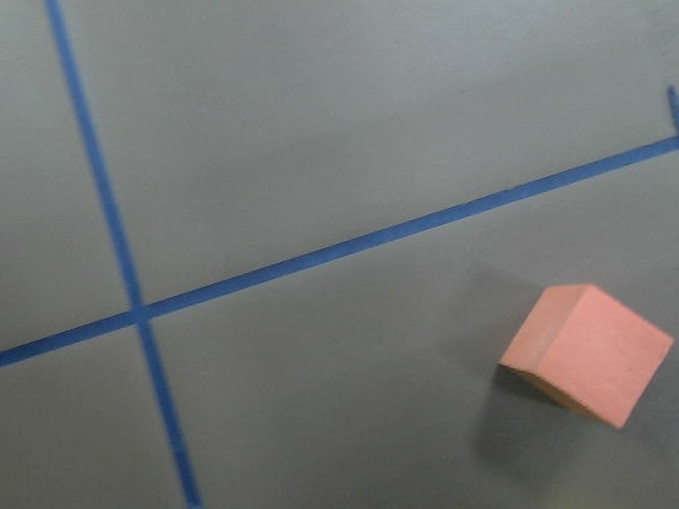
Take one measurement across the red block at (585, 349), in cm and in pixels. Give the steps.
Real span ≈ 7.7 cm
Edge pixels: (530, 315), (645, 387)
Apparent span = √((645 − 530)² + (387 − 315)²) = 136 px
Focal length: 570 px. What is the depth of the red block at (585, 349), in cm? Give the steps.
Depth = focal length × real span / apparent span = 570 × 7.7 / 136 = 32.3 cm
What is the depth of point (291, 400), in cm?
36.7
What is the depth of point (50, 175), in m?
0.374
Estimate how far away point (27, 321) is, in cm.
36.6
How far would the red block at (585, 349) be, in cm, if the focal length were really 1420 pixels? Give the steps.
Depth = focal length × real span / apparent span = 1420 × 7.7 / 136 = 80.4 cm
